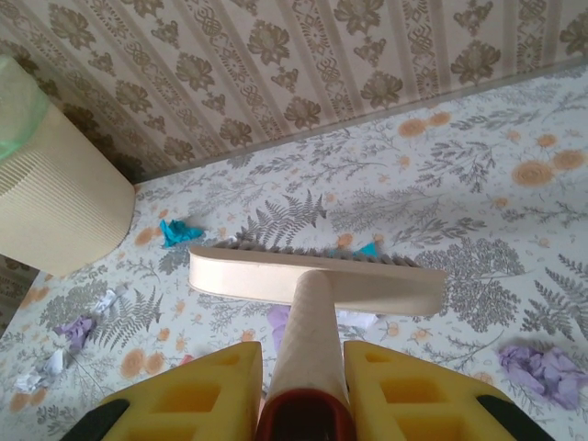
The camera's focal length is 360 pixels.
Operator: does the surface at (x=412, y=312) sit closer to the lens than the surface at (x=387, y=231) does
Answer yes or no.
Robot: Yes
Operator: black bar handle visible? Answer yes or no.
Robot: No
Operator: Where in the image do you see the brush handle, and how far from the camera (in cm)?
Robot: (x=308, y=312), 12 centimetres
